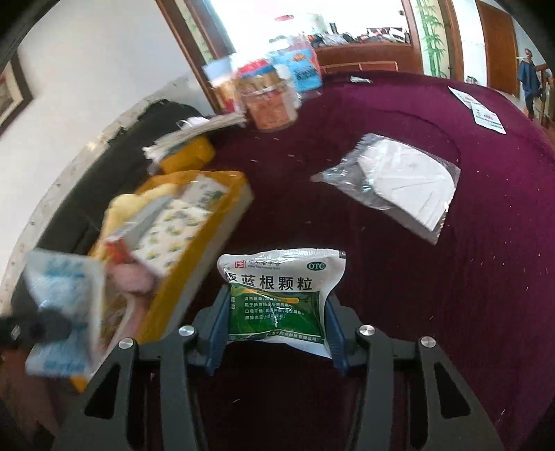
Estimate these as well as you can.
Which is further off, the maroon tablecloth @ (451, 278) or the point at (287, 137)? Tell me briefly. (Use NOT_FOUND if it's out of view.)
That would be the point at (287, 137).
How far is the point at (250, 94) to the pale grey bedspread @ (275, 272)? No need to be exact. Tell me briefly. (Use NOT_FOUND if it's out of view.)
NOT_FOUND
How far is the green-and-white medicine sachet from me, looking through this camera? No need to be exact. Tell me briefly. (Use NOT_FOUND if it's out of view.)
The camera is 0.11 meters from the green-and-white medicine sachet.
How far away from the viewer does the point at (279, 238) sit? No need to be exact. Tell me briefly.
It's about 0.19 meters away.
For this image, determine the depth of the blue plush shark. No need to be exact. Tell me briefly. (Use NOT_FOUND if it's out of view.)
NOT_FOUND
